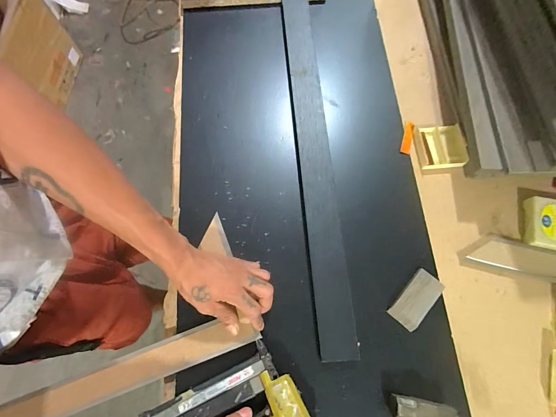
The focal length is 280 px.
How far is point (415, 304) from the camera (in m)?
0.393
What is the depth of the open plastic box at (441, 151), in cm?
46.3
